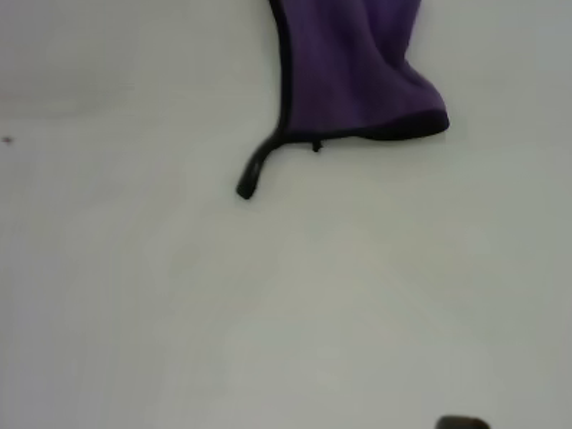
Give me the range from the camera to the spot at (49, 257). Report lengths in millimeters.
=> Roughly 521 mm.
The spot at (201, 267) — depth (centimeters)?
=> I'd estimate 51.9 cm.
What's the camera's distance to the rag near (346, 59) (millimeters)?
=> It's about 547 mm away.
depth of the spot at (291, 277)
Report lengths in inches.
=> Depth: 20.3 in.
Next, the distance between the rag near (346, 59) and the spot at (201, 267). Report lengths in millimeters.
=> Around 158 mm, point to point.
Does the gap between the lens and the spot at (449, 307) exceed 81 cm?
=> No
